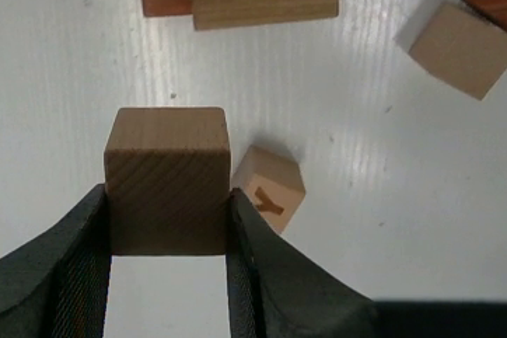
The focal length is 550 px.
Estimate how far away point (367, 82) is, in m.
0.280
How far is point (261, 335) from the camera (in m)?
0.076
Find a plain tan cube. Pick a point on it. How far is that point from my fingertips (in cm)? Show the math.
Where the fingertips would meet: at (169, 196), depth ≈ 14.9 cm
Plain tan cube: at (167, 159), depth ≈ 13.6 cm
Ahead = object depth − fingertip depth = 13.6 − 14.9 = -1.3 cm
Right of the fingertips ≈ 0.0 cm
Down from the fingertips ≈ -1.1 cm
Straight-line distance = √(ahead² + right² + down²) = √((-1.3)² + 0.0² + (-1.1)²) = 1.7 cm
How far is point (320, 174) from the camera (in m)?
0.304
